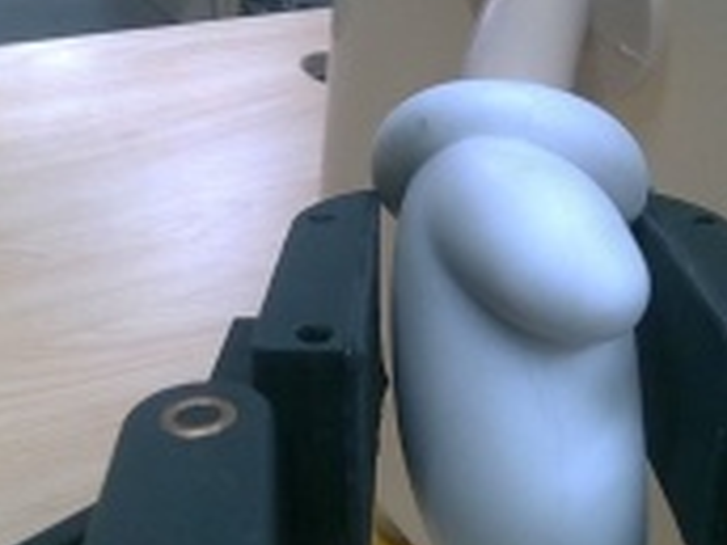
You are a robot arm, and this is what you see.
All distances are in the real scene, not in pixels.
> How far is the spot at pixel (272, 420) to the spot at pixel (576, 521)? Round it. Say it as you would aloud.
Three centimetres
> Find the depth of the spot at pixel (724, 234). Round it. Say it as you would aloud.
Nine centimetres
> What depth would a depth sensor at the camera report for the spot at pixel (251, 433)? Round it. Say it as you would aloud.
Seven centimetres
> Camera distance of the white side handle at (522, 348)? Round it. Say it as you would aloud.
Eight centimetres
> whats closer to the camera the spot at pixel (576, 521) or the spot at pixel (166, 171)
The spot at pixel (576, 521)
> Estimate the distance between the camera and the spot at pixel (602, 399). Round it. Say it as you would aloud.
Eight centimetres
